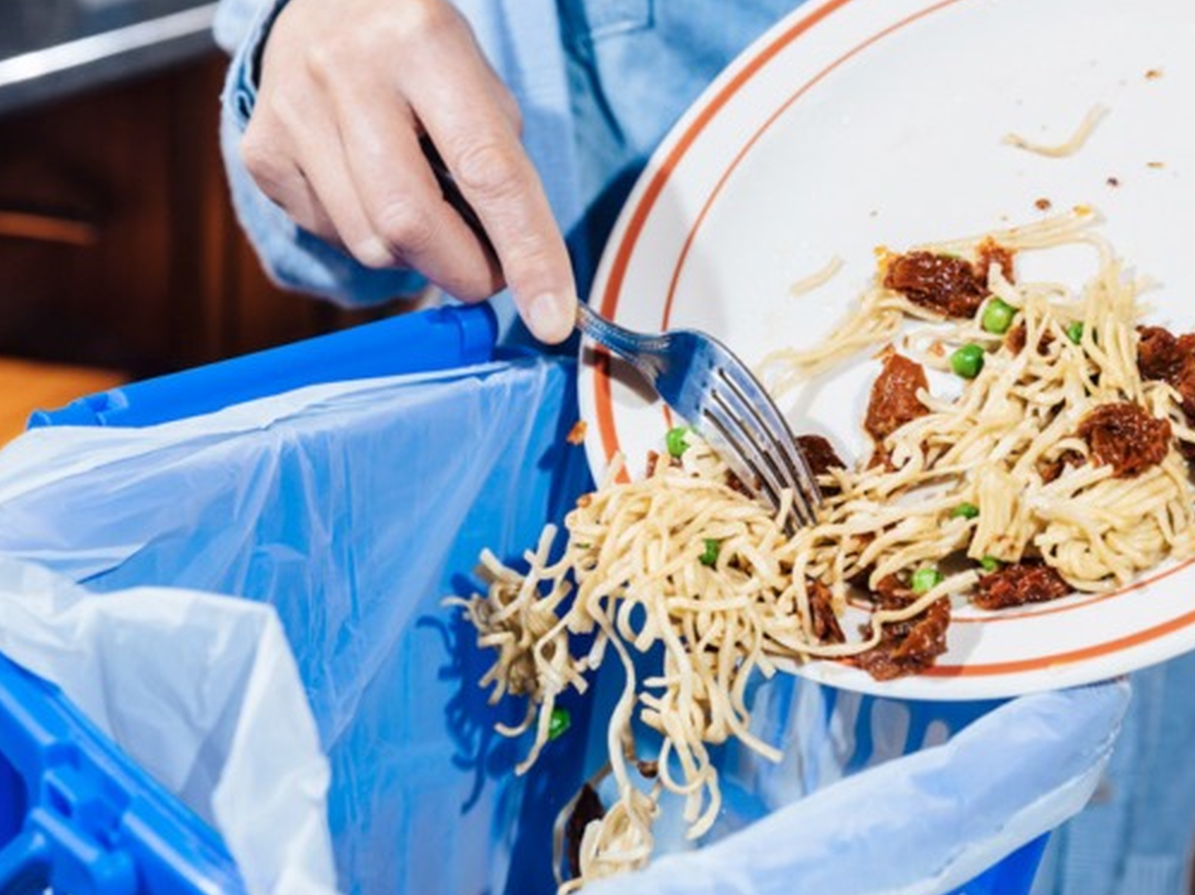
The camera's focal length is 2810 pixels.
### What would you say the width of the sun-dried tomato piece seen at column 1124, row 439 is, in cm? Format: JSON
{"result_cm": 2.0}

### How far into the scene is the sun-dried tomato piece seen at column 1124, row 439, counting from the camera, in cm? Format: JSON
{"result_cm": 76.0}

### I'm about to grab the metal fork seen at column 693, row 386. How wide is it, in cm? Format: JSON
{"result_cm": 2.2}

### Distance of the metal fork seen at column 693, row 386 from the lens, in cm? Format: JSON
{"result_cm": 77.7}

